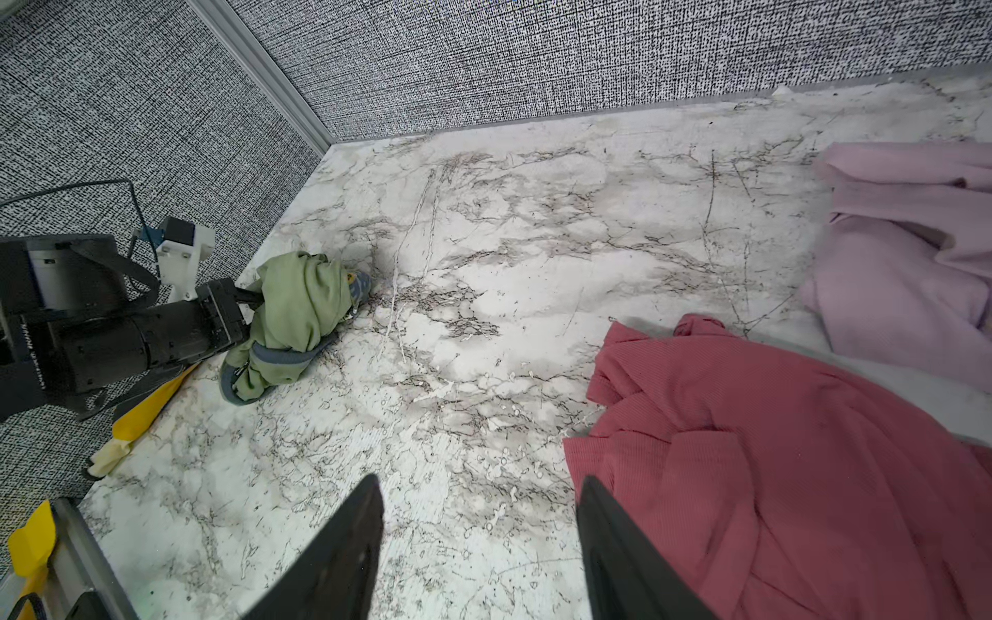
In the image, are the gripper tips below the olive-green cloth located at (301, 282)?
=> yes
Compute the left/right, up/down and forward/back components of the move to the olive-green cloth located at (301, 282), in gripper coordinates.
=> left by 19.9 cm, down by 7.4 cm, forward by 29.7 cm
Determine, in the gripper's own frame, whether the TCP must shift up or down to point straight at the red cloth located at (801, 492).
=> down
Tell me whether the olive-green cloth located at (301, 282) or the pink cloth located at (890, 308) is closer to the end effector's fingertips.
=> the pink cloth
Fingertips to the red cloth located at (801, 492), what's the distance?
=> approx. 20.7 cm
